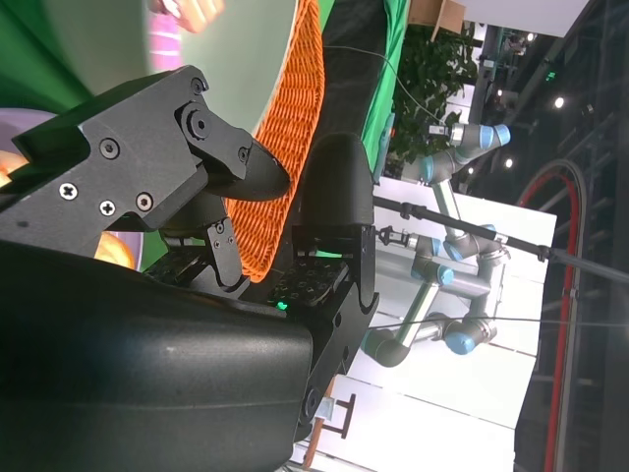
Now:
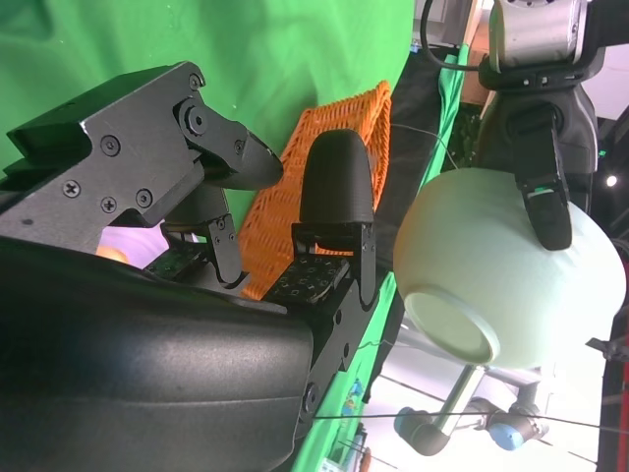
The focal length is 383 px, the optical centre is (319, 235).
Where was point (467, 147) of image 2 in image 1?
[422, 75]
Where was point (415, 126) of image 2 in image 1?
[360, 47]
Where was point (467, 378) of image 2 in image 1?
[423, 295]
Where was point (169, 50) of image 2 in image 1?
out of view
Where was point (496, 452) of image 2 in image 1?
[451, 358]
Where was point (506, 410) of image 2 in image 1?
[460, 320]
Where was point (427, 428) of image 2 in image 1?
[389, 343]
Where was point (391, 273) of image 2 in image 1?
hidden
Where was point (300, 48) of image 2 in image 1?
out of view
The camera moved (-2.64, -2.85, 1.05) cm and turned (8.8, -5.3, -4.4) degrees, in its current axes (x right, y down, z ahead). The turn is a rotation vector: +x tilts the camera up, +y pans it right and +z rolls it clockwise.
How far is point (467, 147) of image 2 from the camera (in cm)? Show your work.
In image 1: (422, 75)
Lens distortion: small
Without the rotation = (422, 75) rotated by (-8.8, 5.3, 4.4) degrees = (465, 146)
Parallax in x = 465 − 467 = -2 px, too small to triangulate
Depth ≈ 363.4 cm
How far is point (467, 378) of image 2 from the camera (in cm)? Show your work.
In image 1: (423, 295)
Lens distortion: small
Without the rotation = (423, 295) rotated by (-8.8, 5.3, 4.4) degrees = (459, 370)
Parallax in x = 459 − 467 = -8 px, too small to triangulate
Depth ≈ 133.7 cm
